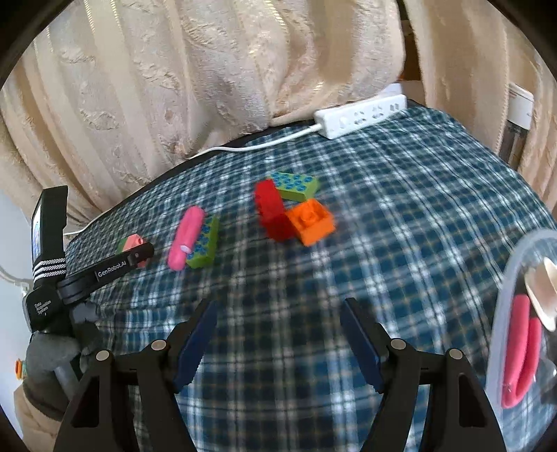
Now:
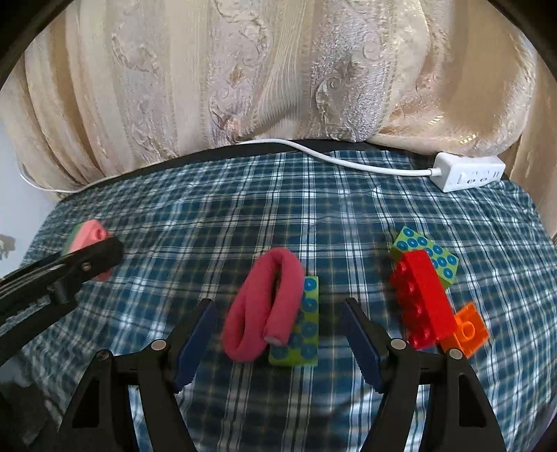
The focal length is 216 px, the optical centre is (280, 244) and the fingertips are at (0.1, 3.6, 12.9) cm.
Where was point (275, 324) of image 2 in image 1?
[184, 239]
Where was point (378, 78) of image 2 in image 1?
[247, 83]
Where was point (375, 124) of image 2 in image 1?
[264, 113]
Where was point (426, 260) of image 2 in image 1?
[269, 183]
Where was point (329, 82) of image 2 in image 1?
[221, 99]
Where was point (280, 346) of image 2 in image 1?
[190, 252]
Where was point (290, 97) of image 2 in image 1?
[204, 118]
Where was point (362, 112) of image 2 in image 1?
[250, 109]
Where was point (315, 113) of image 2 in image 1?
[226, 122]
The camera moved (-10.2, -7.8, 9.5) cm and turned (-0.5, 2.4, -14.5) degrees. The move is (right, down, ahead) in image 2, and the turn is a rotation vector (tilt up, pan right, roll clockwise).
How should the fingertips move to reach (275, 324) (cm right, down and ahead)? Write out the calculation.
Same point in image 1: (184, 239)
Lens distortion: small
Without the rotation = (184, 239) rotated by (0.5, -2.4, 14.5) degrees = (178, 211)
Disparity in y = 211 - 324 = -113 px
Pixels from centre = 211 - 244 = -33 px
Depth = (focal length * move down - pixels from centre * move ahead) / disparity = (216 * (-7.8) - (-33) * 9.5) / (-113) = (-1684.8 - (-313.5)) / (-113) = -1371.3 / (-113) = 12.1 cm
Right of the camera ≈ -0.3 cm
Down from the camera ≈ 4.7 cm
Offset = (right, down, depth) - fingertips = (-0.3, 4.7, 12.1) - (0.1, 3.6, 12.9) = (-0.4, 1.1, -0.8) cm
Is that point where the fingertips would close? yes
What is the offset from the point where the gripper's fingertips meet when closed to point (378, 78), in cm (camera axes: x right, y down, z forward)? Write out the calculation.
Same point in image 1: (247, 83)
Lens distortion: too large to triangulate
Estimated depth ≈ 16.3 cm
Right of the camera ≈ 10.7 cm
Down from the camera ≈ -18.2 cm
Offset = (right, down, depth) - fingertips = (10.7, -18.2, 16.3) - (0.1, 3.6, 12.9) = (10.6, -21.8, 3.4) cm
Is that point where the fingertips would close? no
